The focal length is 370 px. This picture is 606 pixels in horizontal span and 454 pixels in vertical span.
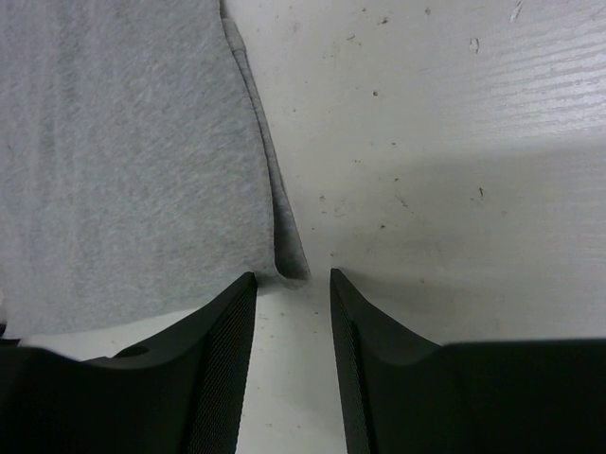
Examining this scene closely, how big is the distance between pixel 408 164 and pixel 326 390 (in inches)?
4.10

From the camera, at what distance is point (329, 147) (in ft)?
0.47

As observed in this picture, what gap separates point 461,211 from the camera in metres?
0.12

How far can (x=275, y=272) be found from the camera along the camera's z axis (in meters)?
0.17

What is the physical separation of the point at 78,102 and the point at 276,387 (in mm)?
216

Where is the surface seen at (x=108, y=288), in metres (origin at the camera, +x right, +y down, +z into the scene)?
(-0.137, 0.041, 0.258)

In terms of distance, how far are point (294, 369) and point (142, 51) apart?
7.07 inches

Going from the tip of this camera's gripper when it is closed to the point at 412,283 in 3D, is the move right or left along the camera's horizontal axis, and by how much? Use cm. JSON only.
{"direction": "right", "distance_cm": 4.4}

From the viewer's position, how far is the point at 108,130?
22.4 cm

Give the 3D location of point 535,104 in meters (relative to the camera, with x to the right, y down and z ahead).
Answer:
(0.065, -0.035, 0.104)

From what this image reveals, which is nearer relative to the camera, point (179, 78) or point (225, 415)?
point (225, 415)

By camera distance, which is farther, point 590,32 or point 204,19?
point 204,19

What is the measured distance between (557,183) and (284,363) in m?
0.13

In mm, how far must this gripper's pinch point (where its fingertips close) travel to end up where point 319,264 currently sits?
13

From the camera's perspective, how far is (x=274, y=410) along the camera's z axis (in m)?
0.18

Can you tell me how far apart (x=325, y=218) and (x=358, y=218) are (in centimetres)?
1.5

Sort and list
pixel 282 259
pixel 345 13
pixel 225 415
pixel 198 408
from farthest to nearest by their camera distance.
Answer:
pixel 282 259
pixel 345 13
pixel 225 415
pixel 198 408

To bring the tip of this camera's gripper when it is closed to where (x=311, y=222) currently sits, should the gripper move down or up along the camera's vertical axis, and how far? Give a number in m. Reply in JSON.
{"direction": "up", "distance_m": 0.022}

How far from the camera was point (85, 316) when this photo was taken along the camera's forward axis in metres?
0.29

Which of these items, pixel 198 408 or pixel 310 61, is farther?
pixel 310 61

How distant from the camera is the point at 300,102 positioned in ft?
0.48

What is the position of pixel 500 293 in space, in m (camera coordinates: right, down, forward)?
(0.062, 0.020, 0.117)

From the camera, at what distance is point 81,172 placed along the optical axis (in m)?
0.25

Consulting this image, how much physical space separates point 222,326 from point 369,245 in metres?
0.07

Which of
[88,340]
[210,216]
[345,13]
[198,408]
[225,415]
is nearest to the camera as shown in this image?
[198,408]

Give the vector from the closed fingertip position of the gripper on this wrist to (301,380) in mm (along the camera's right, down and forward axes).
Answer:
(4, 50, 22)

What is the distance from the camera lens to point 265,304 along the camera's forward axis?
17.6 centimetres
